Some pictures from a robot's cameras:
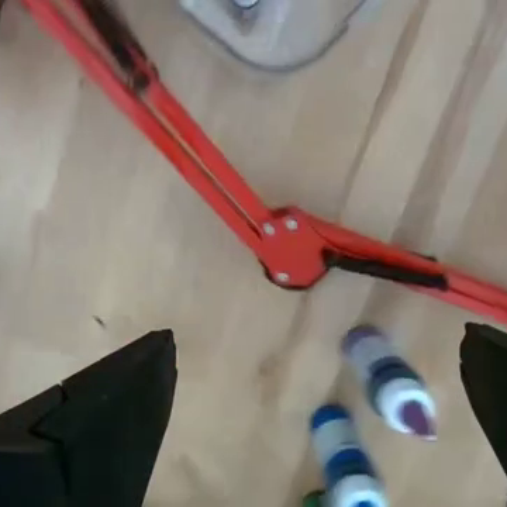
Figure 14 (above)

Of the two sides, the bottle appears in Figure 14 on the right.
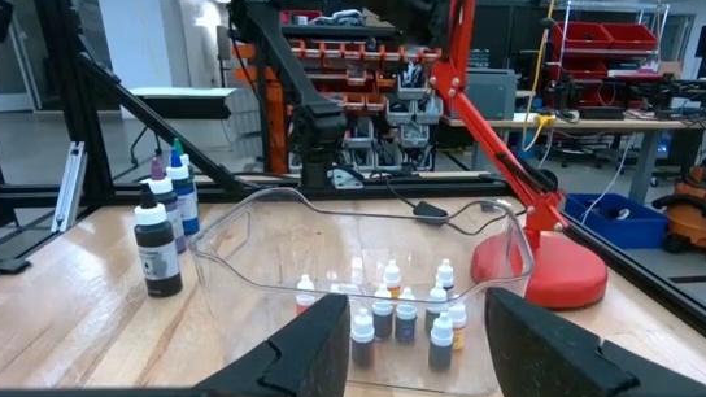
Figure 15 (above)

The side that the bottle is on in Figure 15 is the left.
